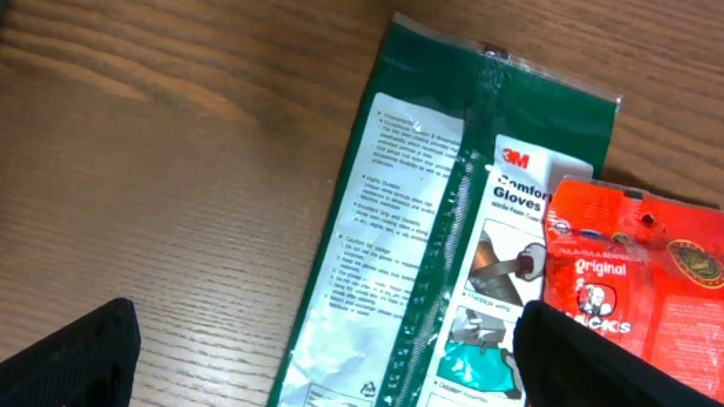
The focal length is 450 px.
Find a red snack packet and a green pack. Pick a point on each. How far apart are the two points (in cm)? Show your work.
Red snack packet: pixel (646, 250), depth: about 22.7 cm
Green pack: pixel (468, 123), depth: about 24.5 cm
Gap in the image plane: about 10.9 cm
Depth gap = 24.5 - 22.7 = 1.8 cm
Distance = sqrt(gap in the image plane^2 + depth gap^2) = sqrt(10.9^2 + 1.8^2) = 11.0 cm
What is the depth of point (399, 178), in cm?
23.8
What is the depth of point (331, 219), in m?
0.240
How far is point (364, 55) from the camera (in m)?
0.251
